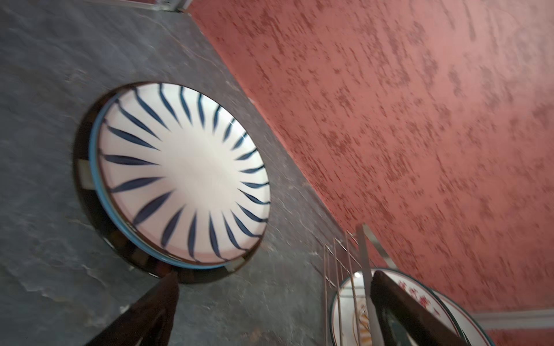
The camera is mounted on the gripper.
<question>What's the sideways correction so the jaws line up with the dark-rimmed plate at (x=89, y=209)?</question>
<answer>Left by 13 cm.</answer>
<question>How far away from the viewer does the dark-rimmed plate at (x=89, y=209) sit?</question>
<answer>14 cm.</answer>
